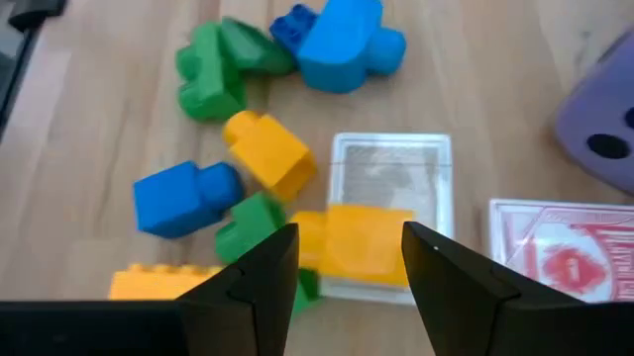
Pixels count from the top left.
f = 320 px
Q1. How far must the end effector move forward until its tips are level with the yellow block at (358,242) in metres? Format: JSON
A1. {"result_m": 0.021}

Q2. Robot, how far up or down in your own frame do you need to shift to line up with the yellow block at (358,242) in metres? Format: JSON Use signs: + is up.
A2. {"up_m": -0.016}

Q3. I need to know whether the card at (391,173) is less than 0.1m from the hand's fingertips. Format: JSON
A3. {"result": true}

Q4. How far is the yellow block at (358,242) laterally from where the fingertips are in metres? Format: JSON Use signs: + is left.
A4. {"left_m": -0.006}

